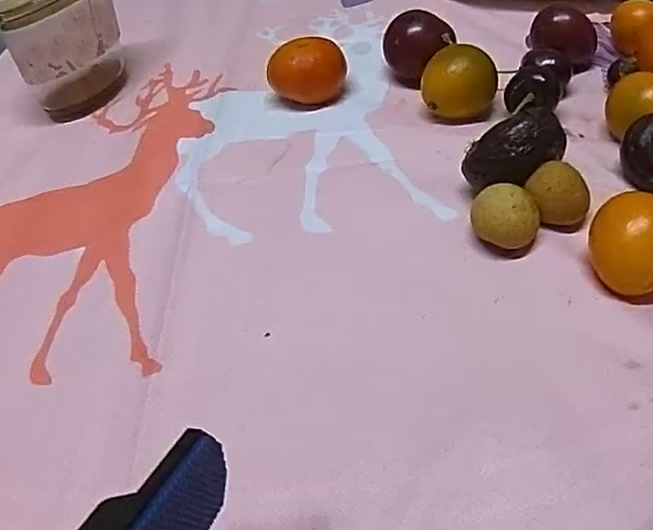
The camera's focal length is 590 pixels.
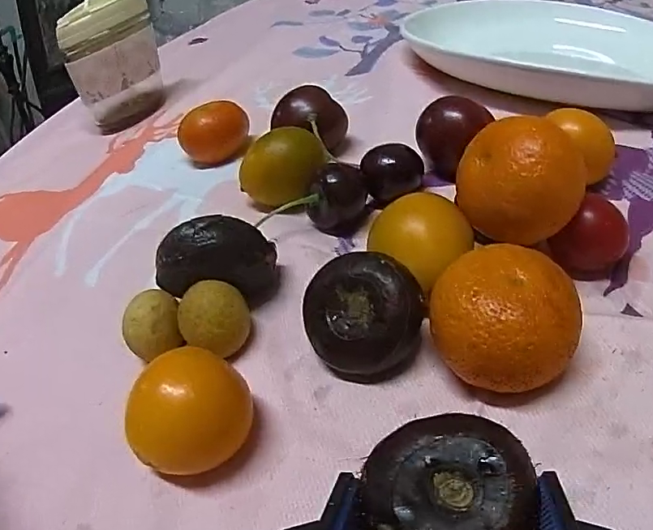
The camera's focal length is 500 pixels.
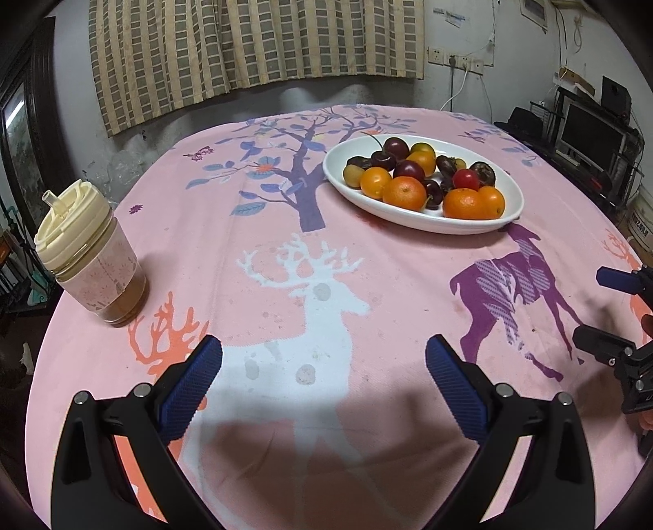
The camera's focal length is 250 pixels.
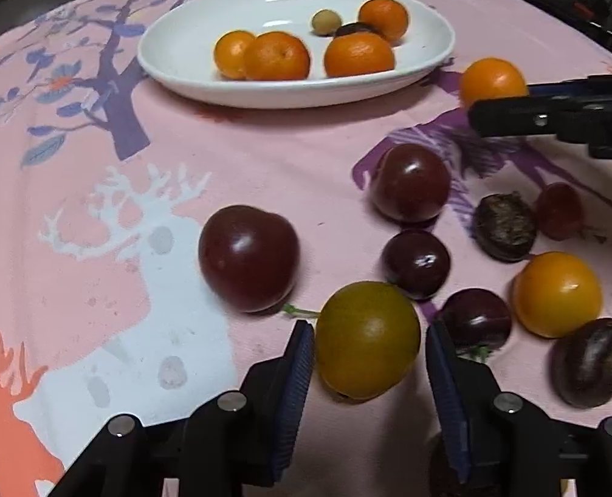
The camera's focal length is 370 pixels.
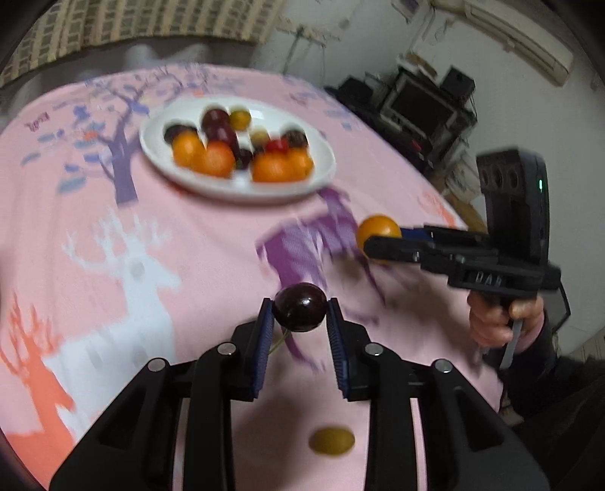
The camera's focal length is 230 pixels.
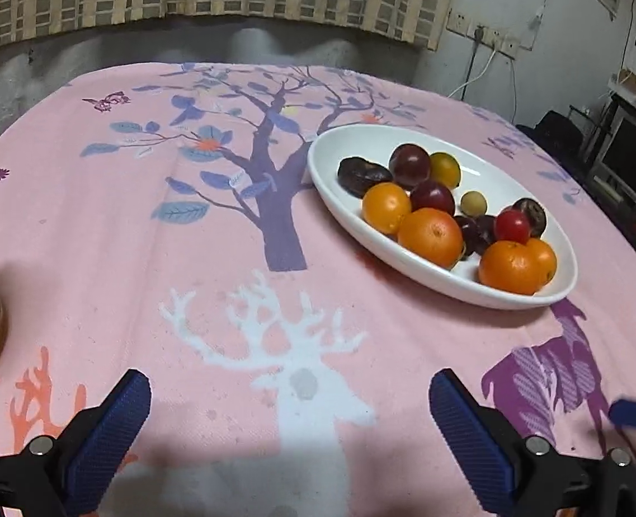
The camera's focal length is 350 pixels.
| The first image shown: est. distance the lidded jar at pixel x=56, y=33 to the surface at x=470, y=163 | 11 in |
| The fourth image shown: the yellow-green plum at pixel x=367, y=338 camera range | 4 in |
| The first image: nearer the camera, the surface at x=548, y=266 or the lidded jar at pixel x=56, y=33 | the surface at x=548, y=266 |
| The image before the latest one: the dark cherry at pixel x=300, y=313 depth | 4 in |
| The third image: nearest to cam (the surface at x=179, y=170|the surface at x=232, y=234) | the surface at x=232, y=234 |
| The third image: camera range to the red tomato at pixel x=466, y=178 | 8 in |
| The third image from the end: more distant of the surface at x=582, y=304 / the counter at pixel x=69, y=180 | the counter at pixel x=69, y=180 |
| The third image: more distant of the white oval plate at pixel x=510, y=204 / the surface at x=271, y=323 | the white oval plate at pixel x=510, y=204 |
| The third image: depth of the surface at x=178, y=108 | 27 in |
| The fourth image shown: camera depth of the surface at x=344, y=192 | 7 in |
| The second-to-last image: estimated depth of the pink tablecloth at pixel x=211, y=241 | 7 in |
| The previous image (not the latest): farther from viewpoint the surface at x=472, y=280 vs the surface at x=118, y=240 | the surface at x=118, y=240 |
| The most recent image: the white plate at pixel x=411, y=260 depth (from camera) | 7 in |
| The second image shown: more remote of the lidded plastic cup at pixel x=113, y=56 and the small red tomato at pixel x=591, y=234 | the lidded plastic cup |
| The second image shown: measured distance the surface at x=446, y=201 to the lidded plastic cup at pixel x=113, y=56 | 13 in |
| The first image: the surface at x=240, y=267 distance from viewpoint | 9 in |
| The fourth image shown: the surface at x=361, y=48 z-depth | 8 in |
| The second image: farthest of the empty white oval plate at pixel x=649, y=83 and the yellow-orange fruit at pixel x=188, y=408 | the empty white oval plate |
